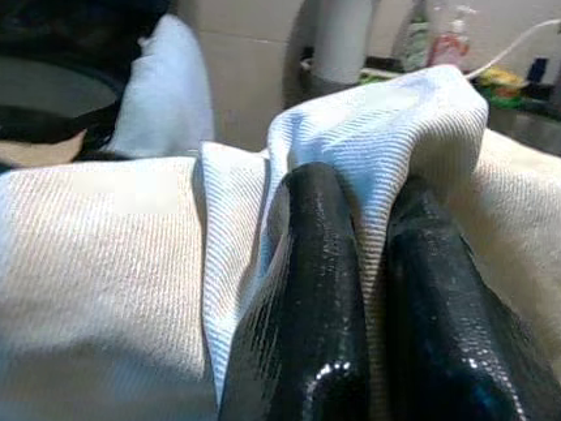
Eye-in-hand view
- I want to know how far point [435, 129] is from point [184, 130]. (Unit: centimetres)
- 43.1 cm
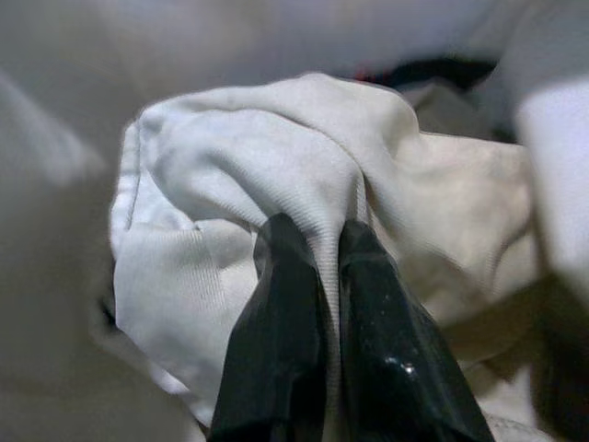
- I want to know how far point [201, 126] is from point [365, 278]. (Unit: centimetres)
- 9.0 cm
